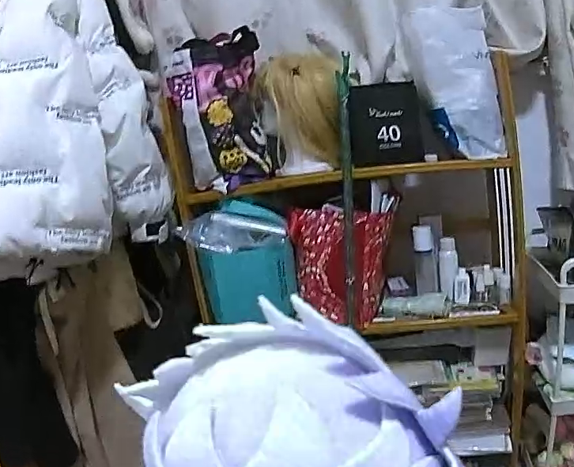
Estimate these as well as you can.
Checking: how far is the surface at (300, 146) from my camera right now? 102.7 centimetres
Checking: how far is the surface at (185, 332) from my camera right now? 114.8 centimetres
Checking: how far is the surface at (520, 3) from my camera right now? 96.3 centimetres
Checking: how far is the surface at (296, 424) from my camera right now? 7.1 centimetres
